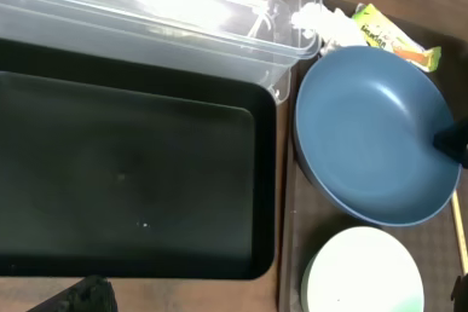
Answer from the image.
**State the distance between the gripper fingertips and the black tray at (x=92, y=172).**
30.5 centimeters.

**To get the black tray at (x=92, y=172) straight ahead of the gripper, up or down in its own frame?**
Down.

